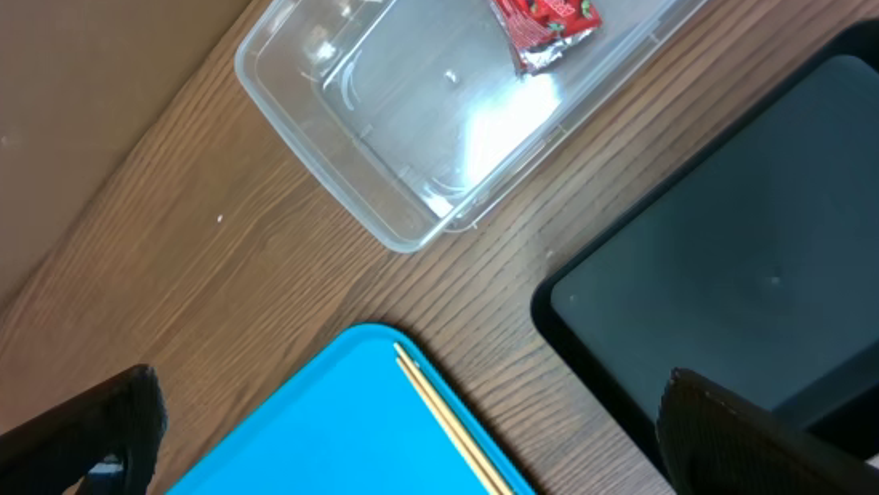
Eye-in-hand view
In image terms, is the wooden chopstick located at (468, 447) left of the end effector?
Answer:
No.
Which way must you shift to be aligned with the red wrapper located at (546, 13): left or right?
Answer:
Right.
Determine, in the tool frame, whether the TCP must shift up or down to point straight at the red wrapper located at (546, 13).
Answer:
Up.
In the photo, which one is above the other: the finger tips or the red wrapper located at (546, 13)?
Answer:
The red wrapper located at (546, 13).
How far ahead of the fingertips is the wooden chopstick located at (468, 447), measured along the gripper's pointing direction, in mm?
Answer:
220 millimeters.
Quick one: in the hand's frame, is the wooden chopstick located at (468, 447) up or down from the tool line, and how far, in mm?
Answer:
272 millimeters down.
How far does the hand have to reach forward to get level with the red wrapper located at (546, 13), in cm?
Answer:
31.9 centimeters.
